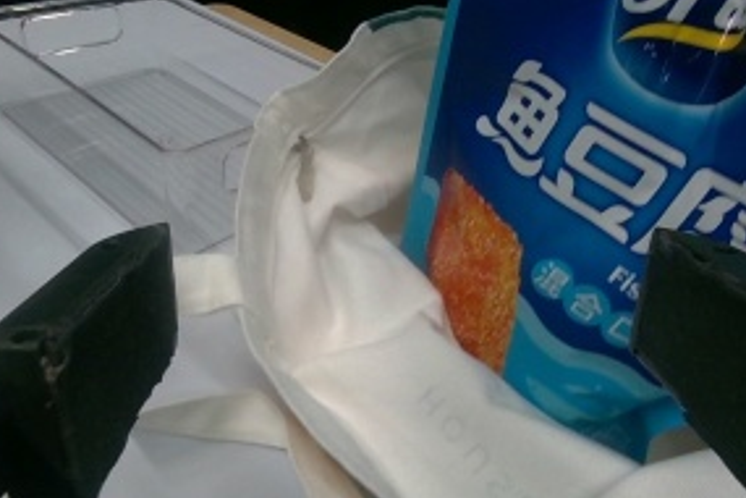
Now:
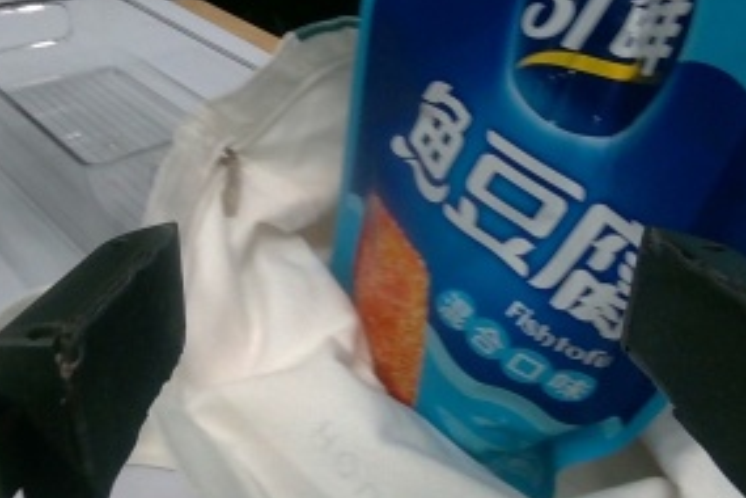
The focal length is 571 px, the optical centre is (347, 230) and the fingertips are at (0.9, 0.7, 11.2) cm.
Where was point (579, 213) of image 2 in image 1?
[682, 179]
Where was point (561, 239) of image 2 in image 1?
[665, 205]
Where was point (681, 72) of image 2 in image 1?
out of view
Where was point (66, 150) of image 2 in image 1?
[143, 138]
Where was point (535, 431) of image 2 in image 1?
[630, 397]
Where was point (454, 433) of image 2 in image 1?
[543, 403]
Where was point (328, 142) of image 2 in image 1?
[394, 131]
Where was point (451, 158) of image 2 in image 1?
[545, 133]
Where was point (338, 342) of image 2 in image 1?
[428, 316]
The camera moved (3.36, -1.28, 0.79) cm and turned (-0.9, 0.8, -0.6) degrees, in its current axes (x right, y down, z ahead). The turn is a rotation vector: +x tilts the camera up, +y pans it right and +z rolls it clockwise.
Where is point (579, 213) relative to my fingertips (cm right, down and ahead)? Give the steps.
In image 1: (682, 179)
Lens distortion: small
Corrected for the turn = (682, 179) rotated by (0.9, -0.8, 0.6) degrees = (672, 174)
Disparity in x = 672 - 579 = 93 px
Pixels from centre = 672 - 347 = 325 px
Depth = (focal length * move right - pixels from centre * move ahead) / disparity = (571 * 3.36 - 325 * 0.79) / 93 = (1918.56 - 256.75) / 93 = 1661.81 / 93 = 17.9 cm
Right of the camera = (x - centre x) * depth / focal length = (579 - 347) * 17.9 / 571 = 7.3 cm
Down from the camera = (y - centre y) * depth / focal length = (213 - 230) * 17.9 / 571 = -0.5 cm
Offset = (right, down, depth) - fingertips = (7.3, -0.5, 17.9) - (0.9, 0.7, 11.2) = (6.4, -1.2, 6.7) cm
Between the fingers? no
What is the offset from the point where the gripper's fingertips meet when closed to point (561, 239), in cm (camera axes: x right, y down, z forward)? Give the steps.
In image 1: (665, 205)
Lens distortion: small
Corrected for the turn = (665, 205) rotated by (0.9, -0.8, 0.6) degrees = (655, 200)
Disparity in x = 655 - 561 = 94 px
Pixels from centre = 655 - 347 = 308 px
Depth = (focal length * move right - pixels from centre * move ahead) / disparity = (571 * 3.36 - 308 * 0.79) / 94 = (1918.56 - 243.32) / 94 = 1675.24 / 94 = 17.8 cm
Right of the camera = (x - centre x) * depth / focal length = (561 - 347) * 17.8 / 571 = 6.7 cm
Down from the camera = (y - centre y) * depth / focal length = (239 - 230) * 17.8 / 571 = 0.3 cm
Offset = (right, down, depth) - fingertips = (6.7, 0.3, 17.8) - (0.9, 0.7, 11.2) = (5.8, -0.4, 6.6) cm
Between the fingers? no
